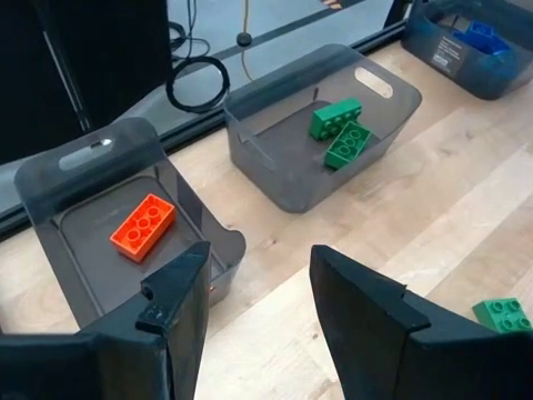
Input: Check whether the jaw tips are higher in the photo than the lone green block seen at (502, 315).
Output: Yes.
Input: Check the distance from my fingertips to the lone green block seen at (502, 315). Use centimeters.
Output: About 33.2cm.
